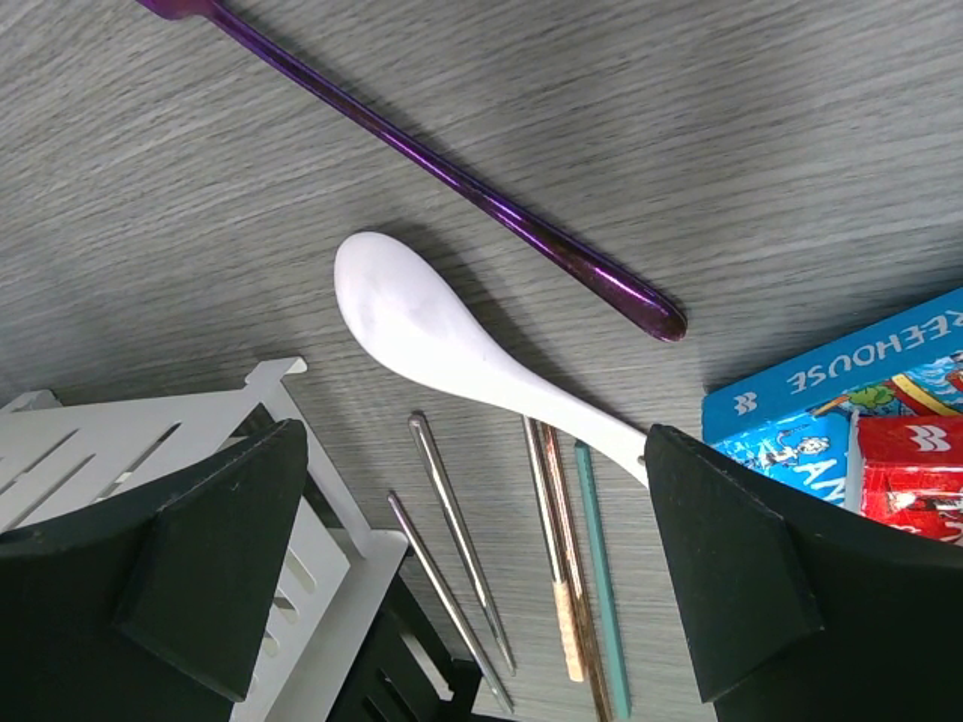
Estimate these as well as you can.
Within 2 centimetres, is the end effector aimed at the purple utensil?
1. Yes
2. No
Answer: 2.
Report fingertip-to-teal stick range.
1. 27 centimetres
2. 7 centimetres
3. 13 centimetres
Answer: 2.
sideways move needed to align with the white ceramic spoon? (in centimetres) No need to be exact.
Answer: left: 2 centimetres
What is the distance between the camera and the white ceramic spoon?
1. 11 centimetres
2. 17 centimetres
3. 27 centimetres
Answer: 2.
Approach-axis distance from fingertips to the purple utensil, please.
1. 15 centimetres
2. 4 centimetres
3. 7 centimetres
Answer: 2.
